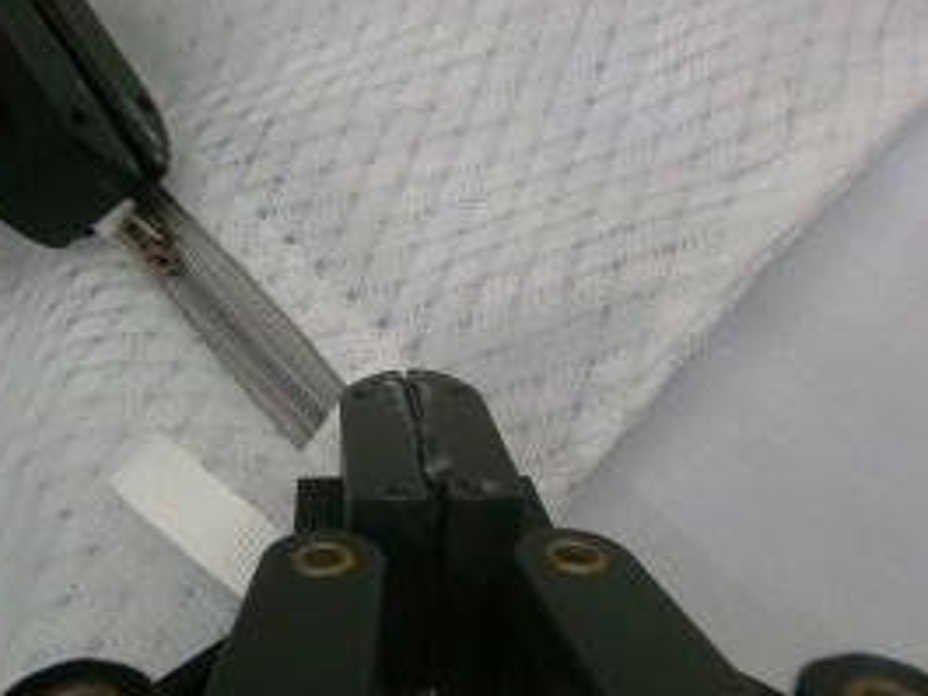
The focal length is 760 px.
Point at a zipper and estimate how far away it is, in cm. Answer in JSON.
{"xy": [250, 334], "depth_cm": 12.6}
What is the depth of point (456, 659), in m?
0.08
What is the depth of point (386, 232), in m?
0.13
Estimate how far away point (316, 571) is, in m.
0.07
